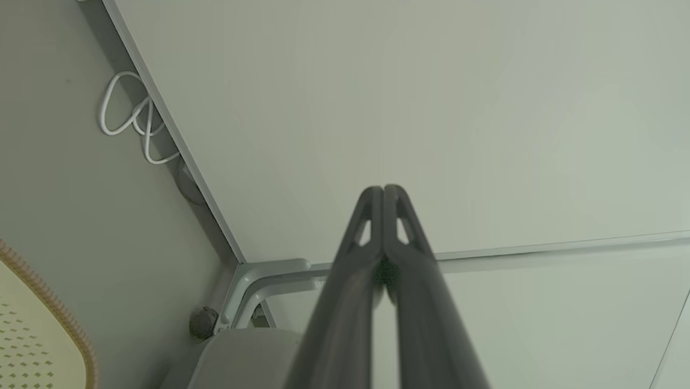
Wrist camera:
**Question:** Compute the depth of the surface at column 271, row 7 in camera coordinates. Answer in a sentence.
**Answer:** From the lens, the surface at column 271, row 7 is about 59.7 cm away.

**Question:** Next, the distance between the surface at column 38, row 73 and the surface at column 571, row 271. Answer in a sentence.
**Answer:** Between the surface at column 38, row 73 and the surface at column 571, row 271, the distance is 115.1 cm.

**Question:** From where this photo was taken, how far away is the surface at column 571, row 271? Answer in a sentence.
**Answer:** The image puts the surface at column 571, row 271 at a depth of 88.3 cm.

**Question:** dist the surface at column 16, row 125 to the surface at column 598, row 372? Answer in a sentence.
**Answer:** The Euclidean distance from the surface at column 16, row 125 to the surface at column 598, row 372 measures 157.7 cm.

